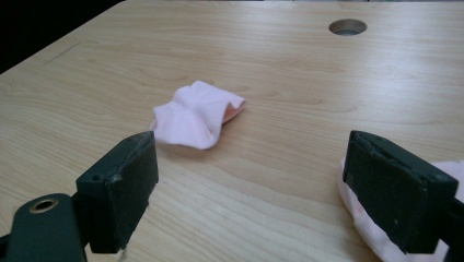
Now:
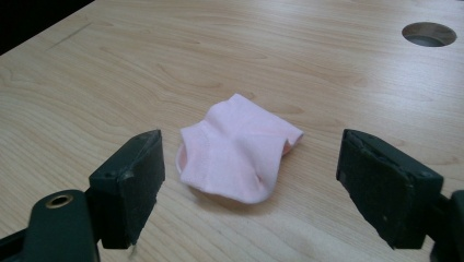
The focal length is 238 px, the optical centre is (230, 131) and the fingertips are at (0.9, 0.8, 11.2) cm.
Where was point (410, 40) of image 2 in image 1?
[335, 33]
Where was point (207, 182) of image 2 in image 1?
[171, 137]
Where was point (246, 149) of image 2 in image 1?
[200, 112]
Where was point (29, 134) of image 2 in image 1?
[29, 129]
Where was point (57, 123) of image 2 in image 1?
[53, 118]
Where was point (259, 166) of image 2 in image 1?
[209, 122]
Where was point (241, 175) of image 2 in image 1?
[196, 130]
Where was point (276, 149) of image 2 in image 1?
[221, 108]
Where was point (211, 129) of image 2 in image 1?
[176, 105]
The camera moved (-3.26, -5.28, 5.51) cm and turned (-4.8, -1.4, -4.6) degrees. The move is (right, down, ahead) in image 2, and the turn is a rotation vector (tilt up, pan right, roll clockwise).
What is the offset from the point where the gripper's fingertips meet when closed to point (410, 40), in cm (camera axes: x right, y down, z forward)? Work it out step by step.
Same point in image 1: (335, 33)
Lens distortion: small
Without the rotation = (335, 33) rotated by (4.8, 1.4, 4.6) degrees = (355, 17)
Shift in x = 355 - 410 = -55 px
Pixels from centre = 355 - 230 = 125 px
Depth = (focal length * move right - pixels from centre * move ahead) / shift = (238 * (-3.26) - 125 * 5.51) / (-55) = (-775.88 - 688.75) / (-55) = -1464.63 / (-55) = 26.6 cm
Right of the camera: about 20.4 cm
Down from the camera: about -10.2 cm
From the fingertips = (right, down, depth) - fingertips = (20.4, -10.2, 26.6) - (0.9, 0.8, 11.2) = (19.5, -11.0, 15.4) cm
Would the fingertips close on that exact spot? no
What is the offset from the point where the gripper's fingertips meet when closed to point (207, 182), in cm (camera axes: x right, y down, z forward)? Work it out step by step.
Same point in image 1: (171, 137)
Lens distortion: small
Without the rotation = (171, 137) rotated by (4.8, 1.4, 4.6) degrees = (178, 113)
Shift in y = 113 - 182 = -69 px
Pixels from centre = 113 - 131 = -18 px
Depth = (focal length * move down - pixels from centre * move ahead) / shift = (238 * (-5.28) - (-18) * 5.51) / (-69) = (-1256.64 - (-99.18)) / (-69) = -1157.46 / (-69) = 16.8 cm
Right of the camera = (x - centre x) * depth / focal length = (207 - 230) * 16.8 / 238 = -1.6 cm
Down from the camera = (y - centre y) * depth / focal length = (182 - 131) * 16.8 / 238 = 3.6 cm
From the fingertips = (right, down, depth) - fingertips = (-1.6, 3.6, 16.8) - (0.9, 0.8, 11.2) = (-2.5, 2.8, 5.6) cm
Would the fingertips close on that exact spot? no
